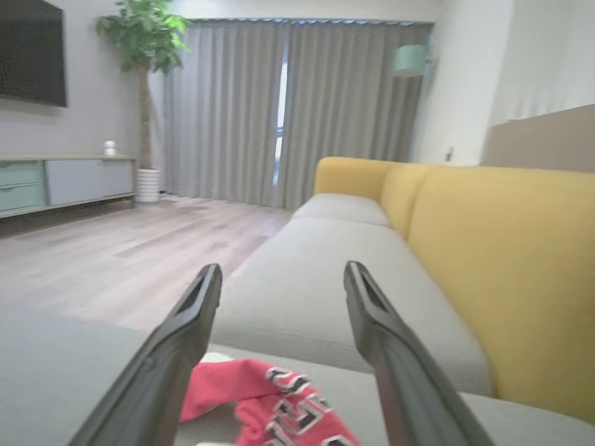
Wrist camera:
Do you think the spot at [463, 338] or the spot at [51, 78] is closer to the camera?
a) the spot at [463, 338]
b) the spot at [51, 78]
a)
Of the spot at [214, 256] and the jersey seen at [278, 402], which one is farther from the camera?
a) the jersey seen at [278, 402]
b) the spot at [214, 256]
b)
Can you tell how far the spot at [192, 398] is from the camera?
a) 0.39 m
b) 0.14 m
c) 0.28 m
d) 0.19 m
c)
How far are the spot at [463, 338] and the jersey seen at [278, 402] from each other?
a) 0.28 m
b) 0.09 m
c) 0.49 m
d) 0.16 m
c)
